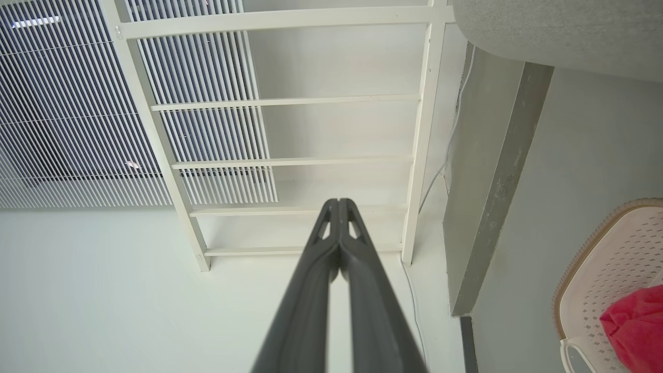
Q1. How far away does the surface at (60, 281) sit from the point where this was shot? No need to be exact.
A1. 104 cm from the camera.

Q2. Check whether the distance from the camera to the surface at (284, 47) is below 45 cm. Answer yes or no.
A2. no

Q3. Estimate how far the surface at (59, 58) lies from the surface at (70, 130) in the physical scene. No need to be exact.
A3. They're about 28 cm apart.

Q4. How far away from the viewer does the surface at (59, 58) sit? No need to be exact.
A4. I'd say 80 cm.

Q5. What is the depth value of the surface at (70, 130)? No need to be exact.
A5. 94 cm, roughly.

Q6. How far does the camera sit from the surface at (572, 217)? No need to be exact.
A6. That's 52 cm.

